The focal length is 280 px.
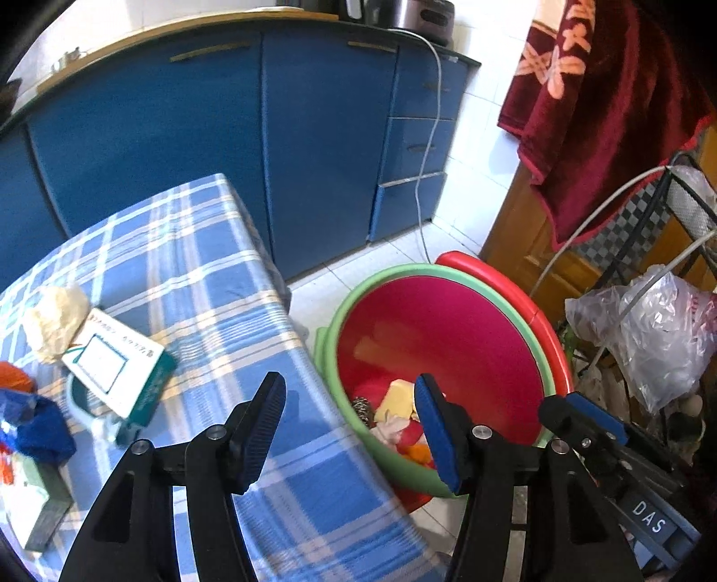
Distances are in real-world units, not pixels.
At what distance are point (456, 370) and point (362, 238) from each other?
0.71 m

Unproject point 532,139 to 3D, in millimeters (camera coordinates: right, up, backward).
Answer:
(406, 377, -441)

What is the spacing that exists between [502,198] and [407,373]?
843mm

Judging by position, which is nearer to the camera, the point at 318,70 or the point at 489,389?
the point at 489,389

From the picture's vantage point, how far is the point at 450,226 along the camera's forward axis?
1152mm

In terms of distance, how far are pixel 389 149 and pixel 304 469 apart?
0.85 meters

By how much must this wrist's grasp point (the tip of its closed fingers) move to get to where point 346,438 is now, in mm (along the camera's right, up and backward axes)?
(-3, -34, -2)

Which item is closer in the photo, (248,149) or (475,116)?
(248,149)

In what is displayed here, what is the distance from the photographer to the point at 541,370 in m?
0.24

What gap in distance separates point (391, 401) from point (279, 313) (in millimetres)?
316

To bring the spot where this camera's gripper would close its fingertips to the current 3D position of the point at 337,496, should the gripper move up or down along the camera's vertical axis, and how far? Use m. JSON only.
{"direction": "down", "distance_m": 0.058}

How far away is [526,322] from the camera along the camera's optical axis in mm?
287

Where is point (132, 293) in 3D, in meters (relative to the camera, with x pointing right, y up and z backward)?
(-0.177, 0.010, -0.172)

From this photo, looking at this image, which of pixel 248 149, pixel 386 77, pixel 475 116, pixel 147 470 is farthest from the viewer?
pixel 475 116

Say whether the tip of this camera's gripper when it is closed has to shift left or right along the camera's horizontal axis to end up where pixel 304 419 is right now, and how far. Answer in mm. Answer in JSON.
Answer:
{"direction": "left", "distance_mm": 25}

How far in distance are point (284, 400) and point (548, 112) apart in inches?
27.85

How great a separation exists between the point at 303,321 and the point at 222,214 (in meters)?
0.61

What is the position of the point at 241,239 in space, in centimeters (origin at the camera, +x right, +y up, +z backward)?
(-9.3, 5.6, -21.6)

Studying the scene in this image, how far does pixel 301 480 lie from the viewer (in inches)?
4.56

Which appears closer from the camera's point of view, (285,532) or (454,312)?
(285,532)

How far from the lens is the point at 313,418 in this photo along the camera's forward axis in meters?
0.14

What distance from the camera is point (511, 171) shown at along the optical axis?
797 mm

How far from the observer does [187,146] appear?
0.39 meters

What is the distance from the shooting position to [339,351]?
245 millimetres

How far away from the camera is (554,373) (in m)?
0.25

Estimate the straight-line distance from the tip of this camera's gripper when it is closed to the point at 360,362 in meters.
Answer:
0.26

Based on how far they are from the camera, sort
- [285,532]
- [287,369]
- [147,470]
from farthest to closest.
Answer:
[287,369]
[285,532]
[147,470]
